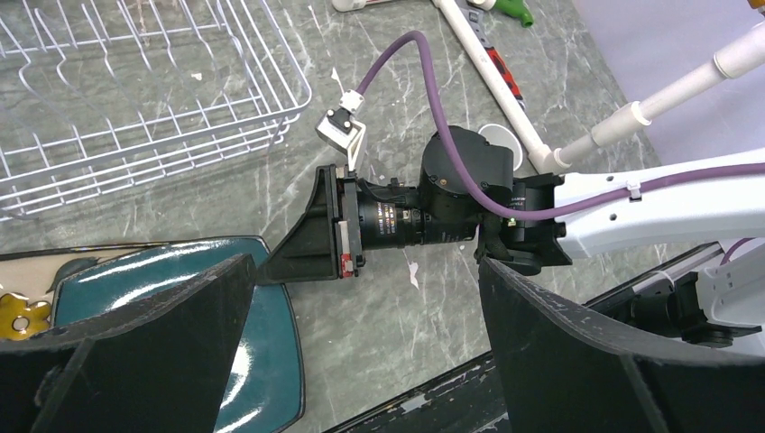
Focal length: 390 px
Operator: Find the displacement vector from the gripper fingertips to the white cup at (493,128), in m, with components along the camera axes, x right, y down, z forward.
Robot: (0.149, -0.133, 0.349)
